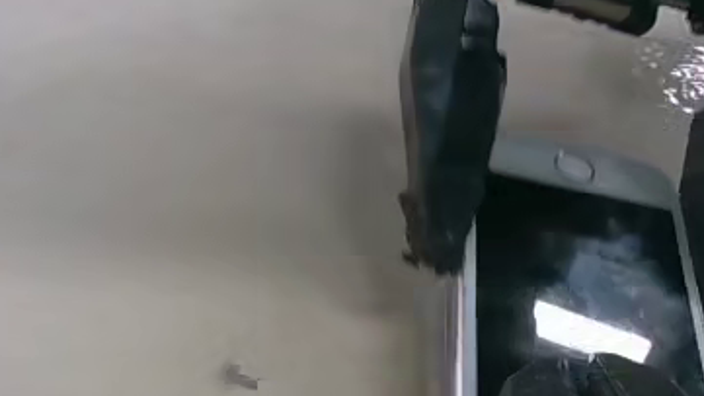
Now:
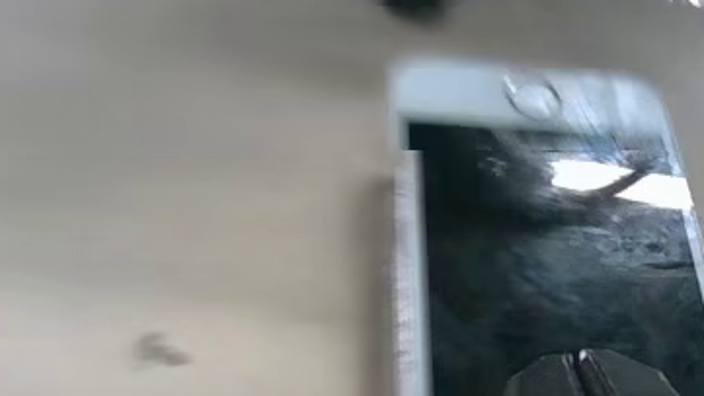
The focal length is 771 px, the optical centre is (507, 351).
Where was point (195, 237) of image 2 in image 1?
[271, 289]
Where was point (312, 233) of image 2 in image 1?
[363, 288]
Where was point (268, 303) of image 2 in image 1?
[327, 342]
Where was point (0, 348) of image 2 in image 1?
[125, 369]
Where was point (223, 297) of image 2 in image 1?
[293, 336]
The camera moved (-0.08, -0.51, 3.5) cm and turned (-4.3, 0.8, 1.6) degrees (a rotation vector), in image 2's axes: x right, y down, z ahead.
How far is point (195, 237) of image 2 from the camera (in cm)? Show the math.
Match in image 1: (271, 289)
Lens distortion: small
With the camera's turn undone = (271, 289) rotated by (4.3, -0.8, -1.6) degrees = (255, 237)
Disparity in x = 255 - 195 = 60 px
Pixels from centre = 255 - 507 = -252 px
Depth = (focal length * move right - pixels from centre * move ahead) / disparity = (771 * (-0.08) - (-252) * 3.5) / 60 = (-61.68 - (-882)) / 60 = 820.32 / 60 = 13.7 cm
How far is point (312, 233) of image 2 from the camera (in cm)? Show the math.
Match in image 1: (363, 288)
Lens distortion: small
With the camera's turn undone = (363, 288) rotated by (4.3, -0.8, -1.6) degrees = (348, 233)
Disparity in x = 348 - 312 = 36 px
Pixels from centre = 348 - 507 = -159 px
Depth = (focal length * move right - pixels from centre * move ahead) / disparity = (771 * (-0.08) - (-159) * 3.5) / 36 = (-61.68 - (-556.5)) / 36 = 494.82 / 36 = 13.7 cm
